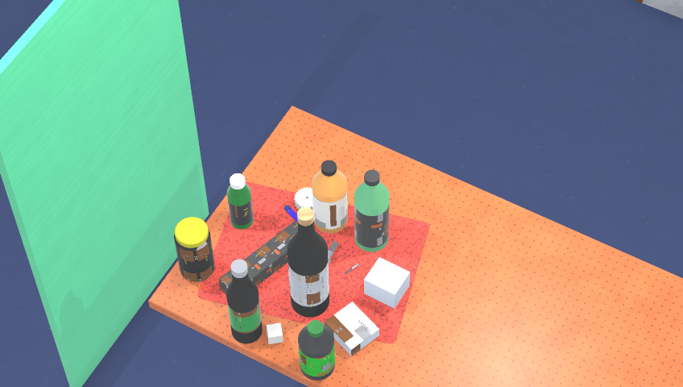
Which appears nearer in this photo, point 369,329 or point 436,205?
point 369,329

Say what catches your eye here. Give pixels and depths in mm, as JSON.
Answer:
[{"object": "bottle", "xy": [308, 268], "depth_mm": 2894}]

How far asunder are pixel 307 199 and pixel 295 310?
0.257 metres

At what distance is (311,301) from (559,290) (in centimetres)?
49.2

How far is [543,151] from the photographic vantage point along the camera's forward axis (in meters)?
4.037

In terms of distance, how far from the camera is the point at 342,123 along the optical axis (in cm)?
409.8

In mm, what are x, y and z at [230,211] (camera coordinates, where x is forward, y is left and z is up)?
(3123, 221, -36)

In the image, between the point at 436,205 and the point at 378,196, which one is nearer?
the point at 378,196

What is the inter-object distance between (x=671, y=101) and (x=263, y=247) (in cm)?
150.0

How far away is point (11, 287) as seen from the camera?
3820 mm

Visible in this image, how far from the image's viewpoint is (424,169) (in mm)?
3241

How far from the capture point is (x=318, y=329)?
2.861 m

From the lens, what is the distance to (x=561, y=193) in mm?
3961

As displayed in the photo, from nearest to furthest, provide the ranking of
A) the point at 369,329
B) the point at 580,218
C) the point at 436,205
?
1. the point at 369,329
2. the point at 436,205
3. the point at 580,218

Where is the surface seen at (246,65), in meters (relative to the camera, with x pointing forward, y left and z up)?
(4.216, 0.258, 0.345)

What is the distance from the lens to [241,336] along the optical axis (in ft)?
9.805

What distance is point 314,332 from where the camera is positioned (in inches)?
112.48

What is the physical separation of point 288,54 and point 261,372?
0.974 metres
